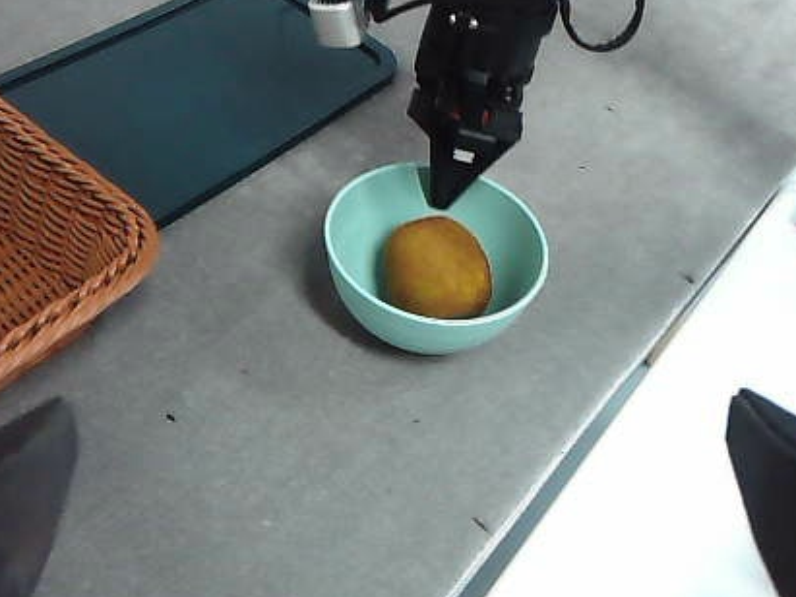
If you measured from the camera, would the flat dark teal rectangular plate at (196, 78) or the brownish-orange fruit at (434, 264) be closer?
the brownish-orange fruit
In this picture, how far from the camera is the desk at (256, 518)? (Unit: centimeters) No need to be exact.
40 cm
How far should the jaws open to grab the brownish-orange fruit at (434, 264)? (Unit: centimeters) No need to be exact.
6 cm
